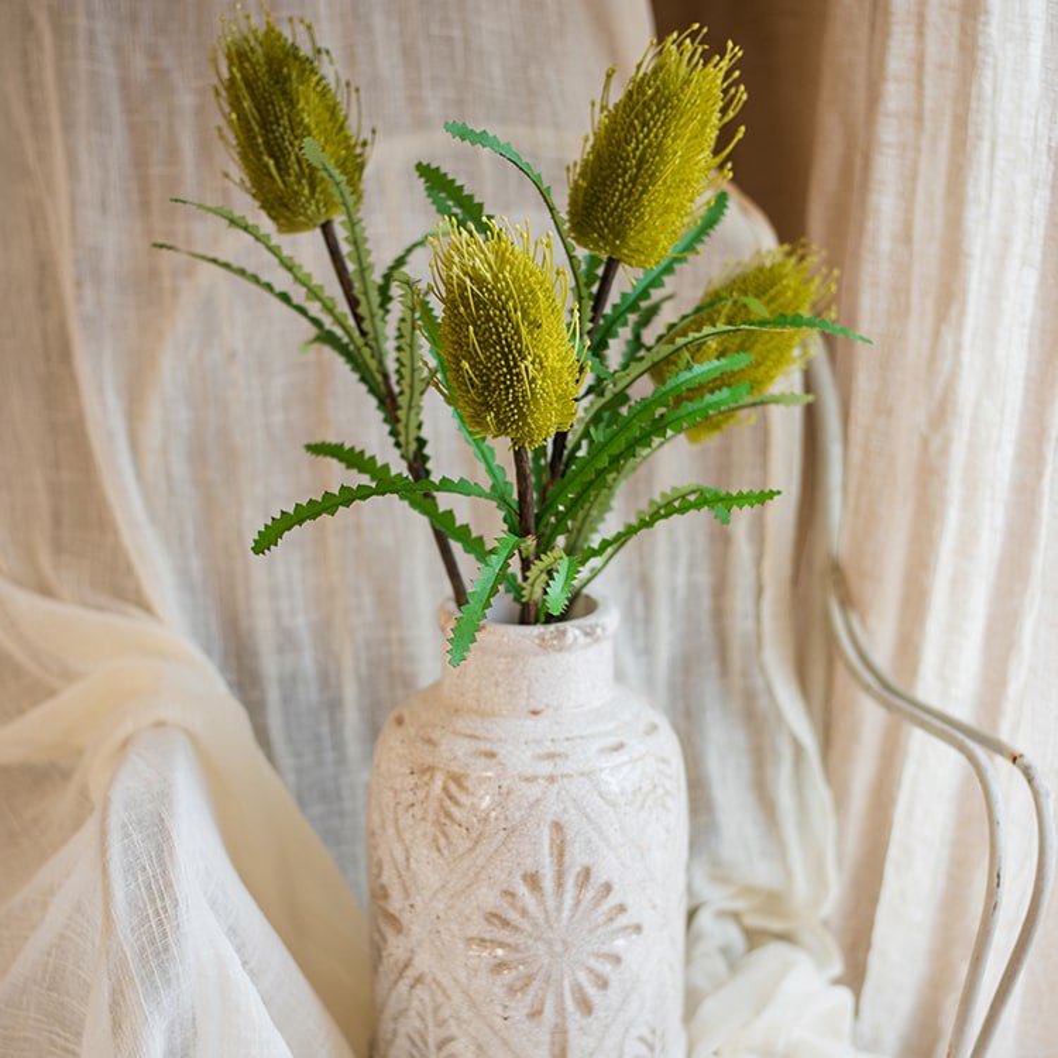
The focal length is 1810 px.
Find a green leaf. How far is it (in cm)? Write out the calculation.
Pixel: (639, 443)
Opposite edges: (538, 522), (746, 384)
Span in the image = √((746 - 538)² + (522 - 384)²) = 250 px
Real span ≈ 12.0 cm
Depth = focal length · real span / span in the image = 1810 · 12.0 / 250 = 86.9 cm
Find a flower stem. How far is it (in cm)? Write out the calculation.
Pixel: (391, 404)
Opposite edges: (326, 220), (464, 604)
Span in the image = √((464 - 326)² + (604 - 220)²) = 408 px
Real span ≈ 20.4 cm
Depth = focal length · real span / span in the image = 1810 · 20.4 / 408 = 90.5 cm
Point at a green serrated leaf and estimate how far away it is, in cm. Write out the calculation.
Pixel: (356, 258)
Opposite edges: (311, 137), (381, 385)
Span in the image = √((381 - 311)² + (385 - 137)²) = 258 px
Real span ≈ 12.7 cm
Depth = focal length · real span / span in the image = 1810 · 12.7 / 258 = 89.1 cm
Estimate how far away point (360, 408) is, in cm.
107.8
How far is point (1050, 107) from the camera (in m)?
0.917
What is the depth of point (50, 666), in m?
1.042
